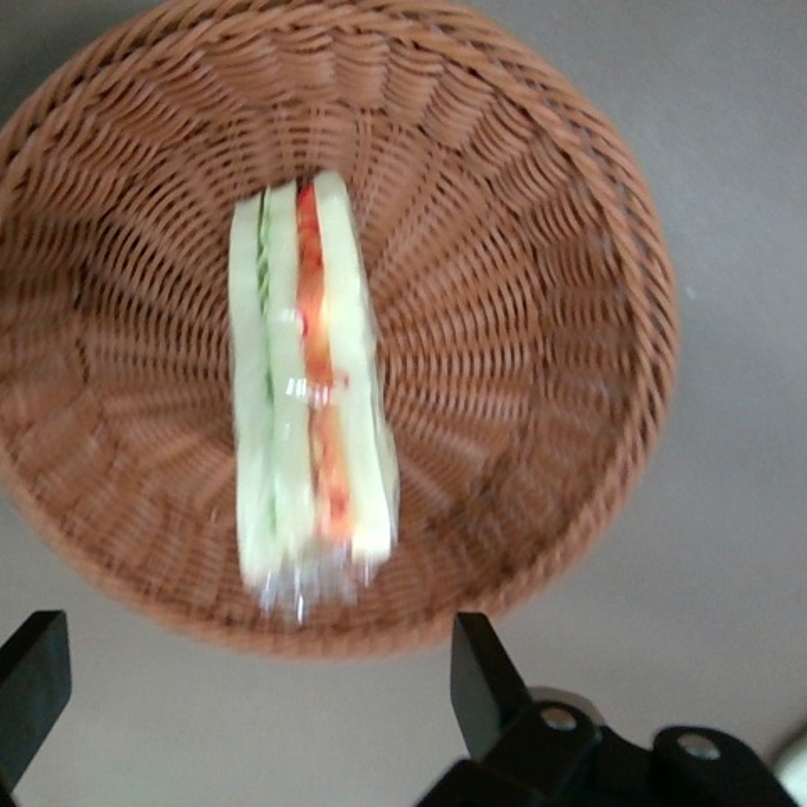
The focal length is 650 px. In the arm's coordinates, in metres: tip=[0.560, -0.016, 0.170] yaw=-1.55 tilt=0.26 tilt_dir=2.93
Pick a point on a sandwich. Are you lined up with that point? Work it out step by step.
Sandwich: pixel (310, 385)
Where the gripper would land: (284, 510)
Offset right in the picture ≈ 0.008 m
Offset up in the picture ≈ 0.032 m
Picture right, in the arm's axes = (cos(yaw), sin(yaw)) = (cos(-1.55), sin(-1.55)) = (0.021, -1.000)
Picture up, in the arm's axes = (-sin(yaw), cos(yaw)) = (1.000, 0.021)
Move = offset right × picture right + offset up × picture up = 0.008 × (0.021, -1.000) + 0.032 × (1.000, 0.021) = (0.032, -0.007) m
Goal = tip + move = (0.560, -0.016) + (0.032, -0.007) = (0.592, -0.023) m
Length of the move = √(0.032² + (-0.007)²) = 0.033 m
Lined up (within 0.02 m)? 0.033 ≥ 0.02, so no
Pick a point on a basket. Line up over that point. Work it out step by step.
Basket: pixel (74, 254)
Where the gripper would land: (284, 510)
Offset right in the picture ≈ -0.102 m
Offset up in the picture ≈ 0.062 m
Picture right, in the arm's axes = (cos(yaw), sin(yaw)) = (cos(-1.55), sin(-1.55)) = (0.021, -1.000)
Picture up, in the arm's axes = (-sin(yaw), cos(yaw)) = (1.000, 0.021)
Move = offset right × picture right + offset up × picture up = -0.102 × (0.021, -1.000) + 0.062 × (1.000, 0.021) = (0.060, 0.103) m
Goal = tip + move = (0.560, -0.016) + (0.060, 0.103) = (0.620, 0.087) m
Length of the move = √(0.060² + 0.103²) = 0.119 m
Lined up before moving (within 0.02 m)? 0.119 ≥ 0.02, so no
